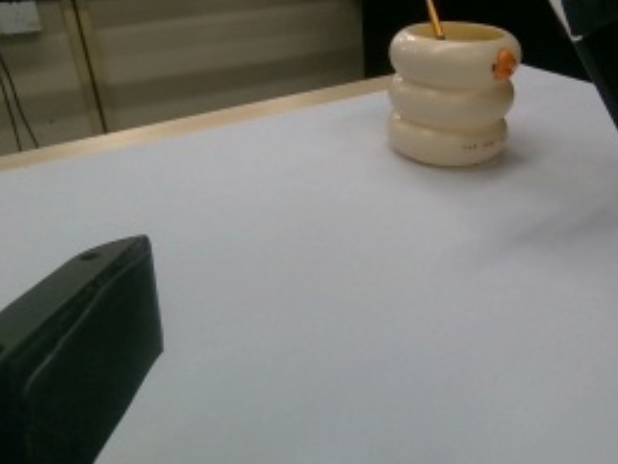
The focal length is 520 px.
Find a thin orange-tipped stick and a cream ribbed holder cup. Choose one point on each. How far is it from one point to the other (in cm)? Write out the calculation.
Thin orange-tipped stick: at (436, 24), depth ~ 43.3 cm
Cream ribbed holder cup: at (451, 86), depth ~ 38.1 cm
Difference in the image plane ~ 6.6 cm
Depth difference = 43.3 - 38.1 = 5.2 cm
Distance = sqrt(difference in the image plane**2 + depth difference**2) = sqrt(6.6**2 + 5.2**2) = 8.4 cm
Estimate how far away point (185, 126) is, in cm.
55.3
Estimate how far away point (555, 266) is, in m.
0.30
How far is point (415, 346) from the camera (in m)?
0.25
